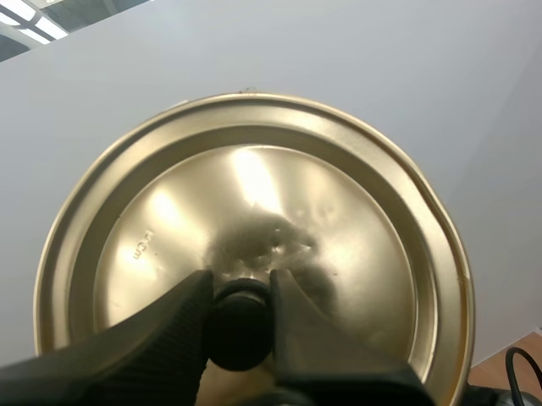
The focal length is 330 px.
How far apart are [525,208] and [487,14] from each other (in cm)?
33.4

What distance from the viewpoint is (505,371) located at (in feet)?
2.014

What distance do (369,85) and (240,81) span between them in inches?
7.30

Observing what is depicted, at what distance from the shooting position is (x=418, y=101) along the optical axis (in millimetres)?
491

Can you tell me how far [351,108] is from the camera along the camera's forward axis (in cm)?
47.1

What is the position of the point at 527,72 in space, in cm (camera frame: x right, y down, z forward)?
(39.8, -20.7, 51.9)

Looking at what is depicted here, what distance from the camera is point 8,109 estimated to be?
1.275 feet

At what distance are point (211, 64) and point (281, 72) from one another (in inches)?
3.65

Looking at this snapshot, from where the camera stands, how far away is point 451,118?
1.674 feet

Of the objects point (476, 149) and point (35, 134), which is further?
point (476, 149)

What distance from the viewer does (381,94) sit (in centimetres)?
47.7

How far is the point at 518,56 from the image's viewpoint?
1.669 ft

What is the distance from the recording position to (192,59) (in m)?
0.416

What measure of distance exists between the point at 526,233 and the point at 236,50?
1.952 ft

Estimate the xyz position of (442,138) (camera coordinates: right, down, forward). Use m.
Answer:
(0.260, -0.101, 0.515)

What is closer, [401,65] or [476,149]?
[401,65]

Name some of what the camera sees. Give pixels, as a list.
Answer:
- lid [254,185]

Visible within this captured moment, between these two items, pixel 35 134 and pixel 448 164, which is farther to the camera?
pixel 448 164
